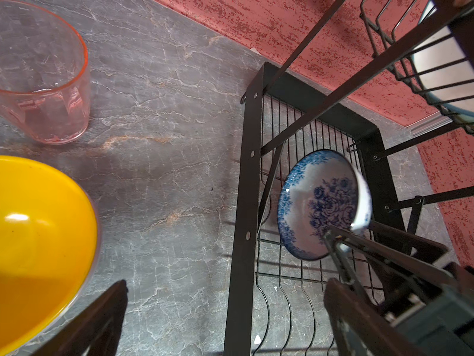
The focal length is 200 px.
The lateral move that lines the hand up with the yellow bowl located at 21,241 is 15.7 centimetres to the left.
From the hand's current position, the blue-white bowl located at 326,193 is to the right.
The estimated depth of the yellow bowl located at 21,241 from the camera is 15.5 centimetres.
